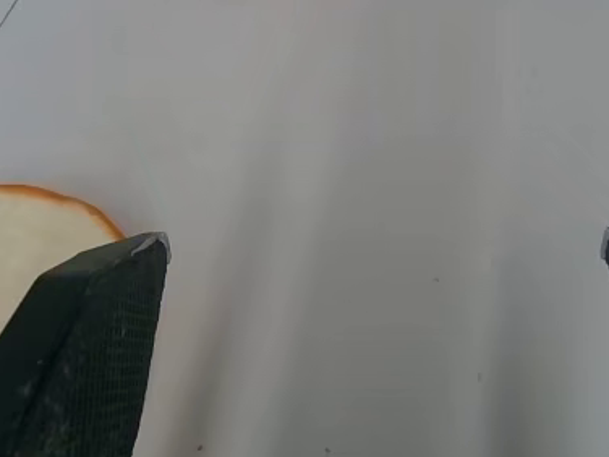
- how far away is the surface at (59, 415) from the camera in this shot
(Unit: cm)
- 7cm.
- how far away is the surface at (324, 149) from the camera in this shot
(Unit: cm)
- 21cm.
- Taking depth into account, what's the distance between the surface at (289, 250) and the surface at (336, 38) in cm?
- 8cm.
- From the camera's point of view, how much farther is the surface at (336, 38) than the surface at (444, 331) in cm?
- 5cm.
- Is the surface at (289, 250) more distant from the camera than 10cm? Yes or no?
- Yes.
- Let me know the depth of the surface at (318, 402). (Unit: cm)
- 18cm.
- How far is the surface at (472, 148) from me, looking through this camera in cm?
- 20cm.
